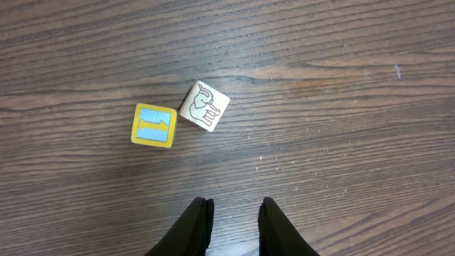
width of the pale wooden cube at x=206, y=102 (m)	0.029
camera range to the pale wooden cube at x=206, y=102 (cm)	17.7
